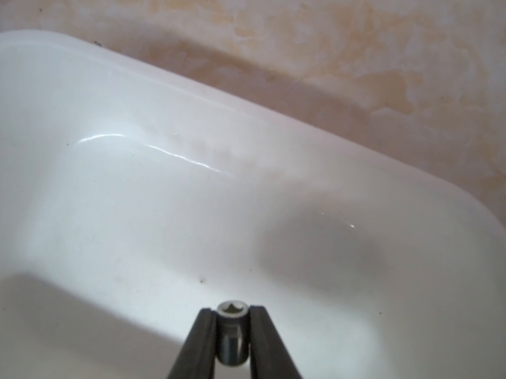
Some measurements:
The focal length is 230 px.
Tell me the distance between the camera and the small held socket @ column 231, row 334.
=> Looks like 3.2 inches.
